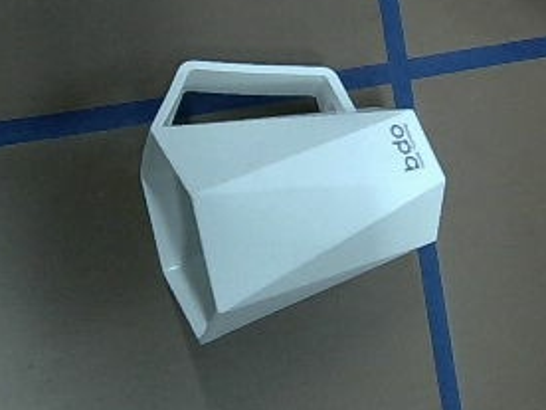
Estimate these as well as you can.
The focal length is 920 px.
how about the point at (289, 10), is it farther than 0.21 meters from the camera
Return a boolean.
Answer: true
